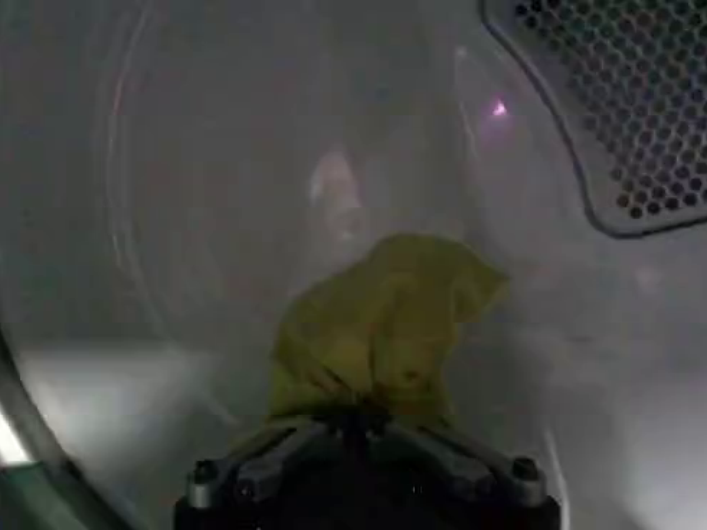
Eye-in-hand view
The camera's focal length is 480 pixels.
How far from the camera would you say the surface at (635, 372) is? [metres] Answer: about 0.294 metres
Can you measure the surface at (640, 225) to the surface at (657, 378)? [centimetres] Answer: about 9.1 centimetres
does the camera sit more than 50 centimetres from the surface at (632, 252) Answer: no
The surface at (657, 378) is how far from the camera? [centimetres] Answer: about 29.2 centimetres
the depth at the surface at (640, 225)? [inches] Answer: about 11.4 inches
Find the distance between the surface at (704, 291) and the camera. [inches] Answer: about 11.3 inches
